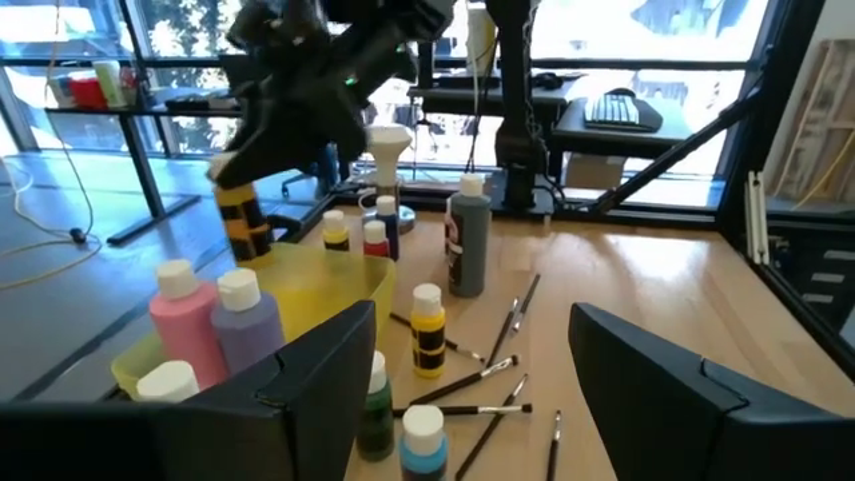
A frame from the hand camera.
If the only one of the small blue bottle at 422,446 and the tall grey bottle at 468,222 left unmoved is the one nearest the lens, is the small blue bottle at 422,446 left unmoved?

Yes

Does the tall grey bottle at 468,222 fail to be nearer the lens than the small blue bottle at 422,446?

Yes

